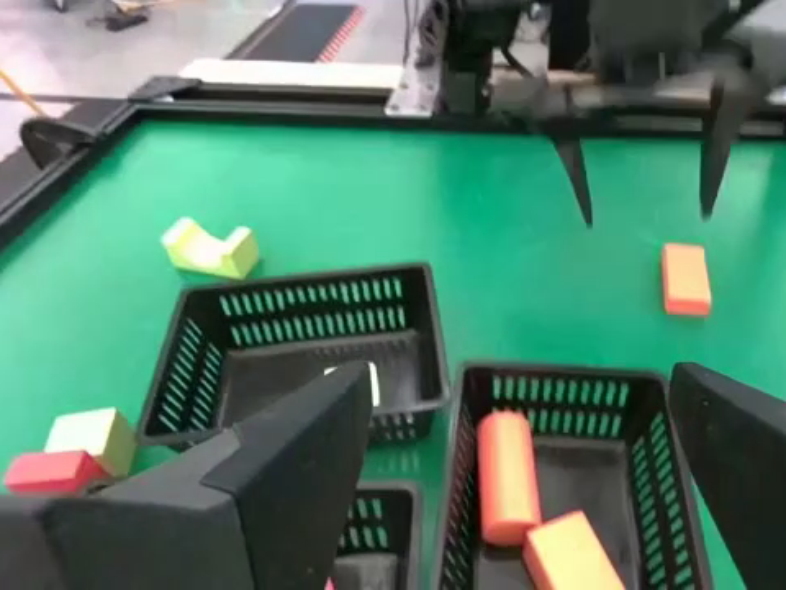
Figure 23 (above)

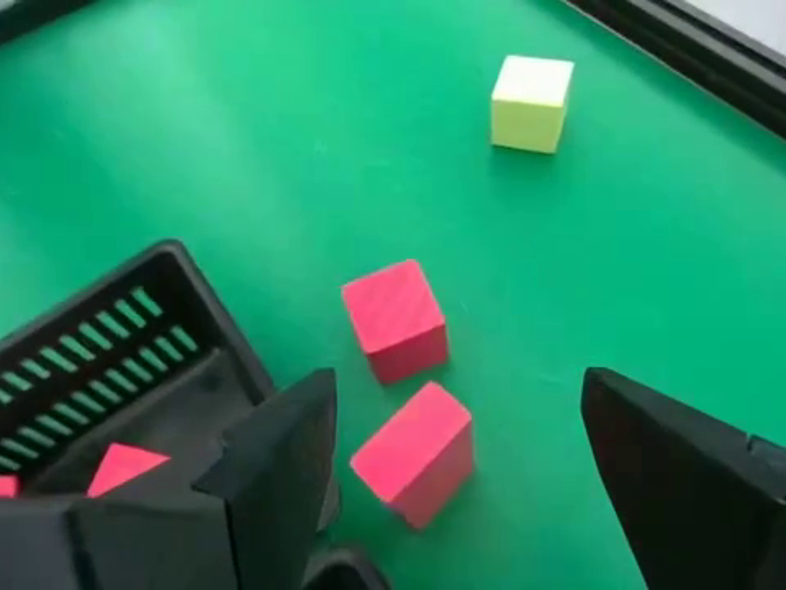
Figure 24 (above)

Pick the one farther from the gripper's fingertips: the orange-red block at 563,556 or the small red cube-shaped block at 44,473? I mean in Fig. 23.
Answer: the small red cube-shaped block
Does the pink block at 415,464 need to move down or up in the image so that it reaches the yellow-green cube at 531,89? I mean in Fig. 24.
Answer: up
